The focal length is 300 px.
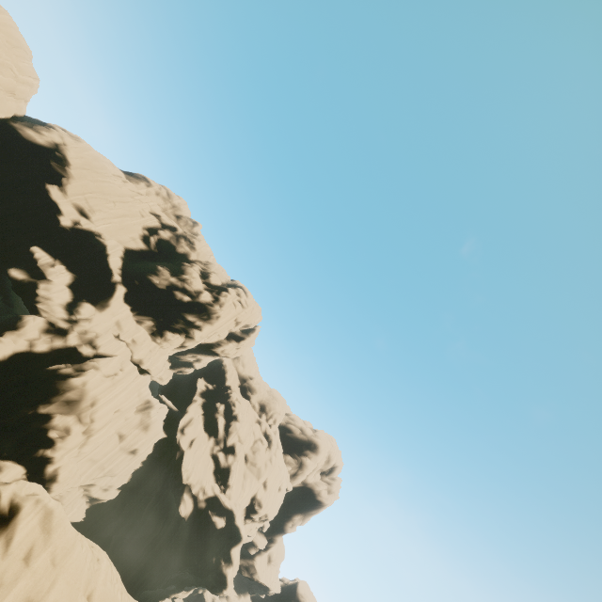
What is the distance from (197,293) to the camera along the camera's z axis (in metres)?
42.0

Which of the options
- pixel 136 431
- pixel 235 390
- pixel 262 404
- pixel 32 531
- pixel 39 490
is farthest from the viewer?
pixel 262 404

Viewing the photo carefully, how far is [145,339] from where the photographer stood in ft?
123

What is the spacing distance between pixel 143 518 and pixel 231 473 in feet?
42.3

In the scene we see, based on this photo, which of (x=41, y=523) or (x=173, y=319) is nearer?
(x=41, y=523)

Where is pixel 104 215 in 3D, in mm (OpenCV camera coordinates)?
(-26083, -11321, 40031)

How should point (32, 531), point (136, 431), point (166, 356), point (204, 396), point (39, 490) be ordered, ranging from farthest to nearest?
point (204, 396) > point (166, 356) > point (136, 431) > point (39, 490) > point (32, 531)

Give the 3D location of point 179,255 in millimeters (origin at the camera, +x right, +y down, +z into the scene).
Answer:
(-19400, -7266, 47938)

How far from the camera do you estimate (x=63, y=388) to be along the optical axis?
94.1 feet

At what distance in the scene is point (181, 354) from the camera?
49.4 m

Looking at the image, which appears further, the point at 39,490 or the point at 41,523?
the point at 39,490

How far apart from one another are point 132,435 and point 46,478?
8.77 m

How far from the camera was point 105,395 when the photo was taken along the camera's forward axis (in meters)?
31.0

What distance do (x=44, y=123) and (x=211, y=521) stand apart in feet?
185

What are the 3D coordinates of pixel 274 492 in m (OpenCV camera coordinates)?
(-4.91, 35.06, 55.12)

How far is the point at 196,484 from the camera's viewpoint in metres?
41.6

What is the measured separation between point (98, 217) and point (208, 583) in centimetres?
4973

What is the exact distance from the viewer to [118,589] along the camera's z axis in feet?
37.5

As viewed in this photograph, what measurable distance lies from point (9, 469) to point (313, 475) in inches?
2635

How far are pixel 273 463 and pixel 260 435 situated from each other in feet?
18.5

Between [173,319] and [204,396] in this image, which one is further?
[204,396]

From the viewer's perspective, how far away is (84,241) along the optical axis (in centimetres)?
3716

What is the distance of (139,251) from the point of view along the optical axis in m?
43.7
